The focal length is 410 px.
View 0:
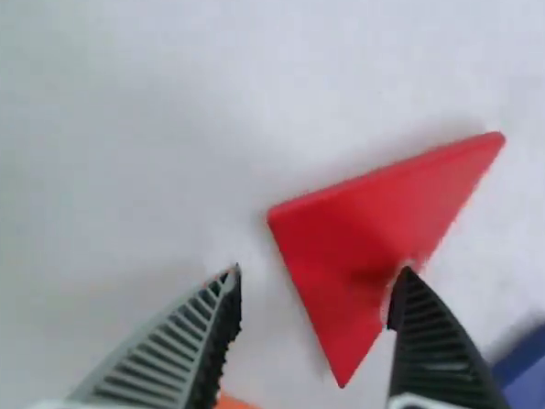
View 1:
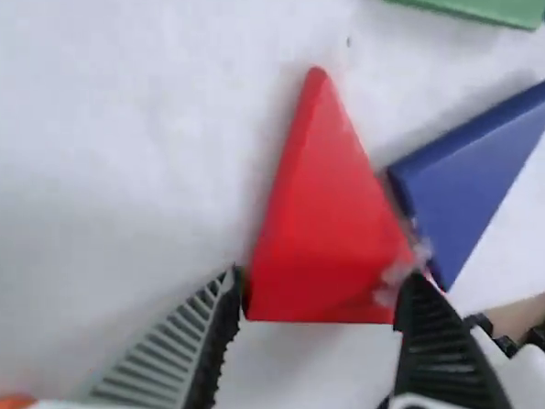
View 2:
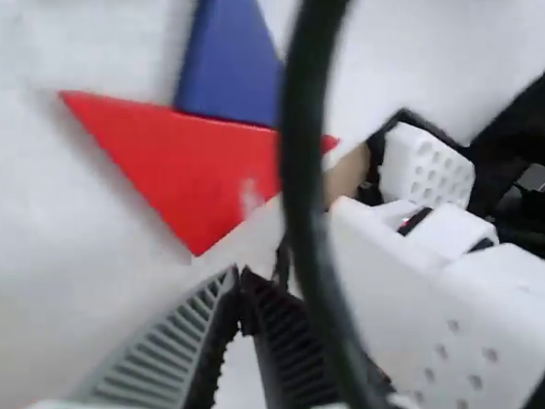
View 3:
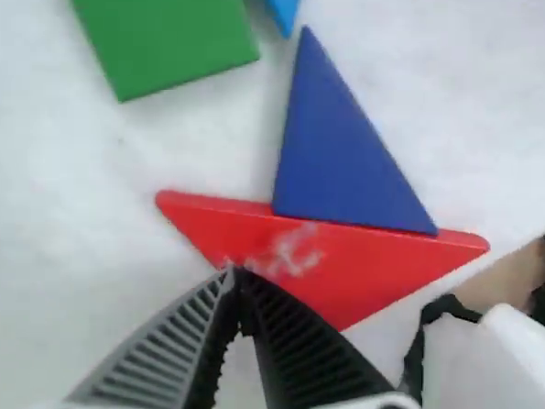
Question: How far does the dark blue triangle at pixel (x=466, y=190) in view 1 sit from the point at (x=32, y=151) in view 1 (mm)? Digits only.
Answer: 108

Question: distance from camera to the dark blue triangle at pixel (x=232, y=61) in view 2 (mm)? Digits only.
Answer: 122

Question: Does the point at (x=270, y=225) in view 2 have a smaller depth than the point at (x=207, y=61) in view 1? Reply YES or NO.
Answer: NO

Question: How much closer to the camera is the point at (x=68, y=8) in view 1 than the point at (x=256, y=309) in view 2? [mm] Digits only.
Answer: 23

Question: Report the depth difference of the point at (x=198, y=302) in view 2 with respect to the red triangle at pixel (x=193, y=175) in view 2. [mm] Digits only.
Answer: -24

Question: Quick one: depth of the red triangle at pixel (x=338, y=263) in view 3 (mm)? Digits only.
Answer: 122

